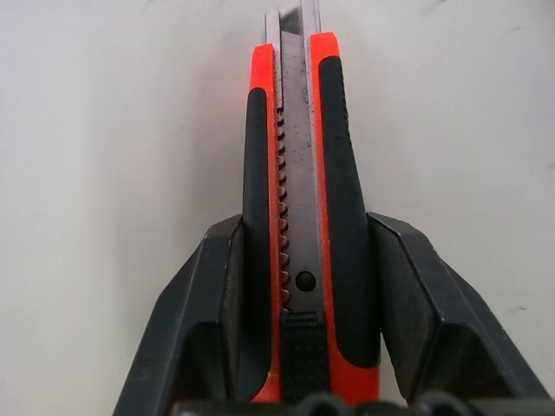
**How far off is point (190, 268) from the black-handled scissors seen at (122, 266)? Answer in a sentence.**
I can't find the black-handled scissors in this picture.

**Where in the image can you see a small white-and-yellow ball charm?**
I can't find the small white-and-yellow ball charm in this picture.

**What's the depth to point (165, 141)? Answer in a sentence.**
From the viewpoint of this photo, point (165, 141) is 112 mm away.

**does point (265, 139) exceed 200 mm in distance from the camera**
No

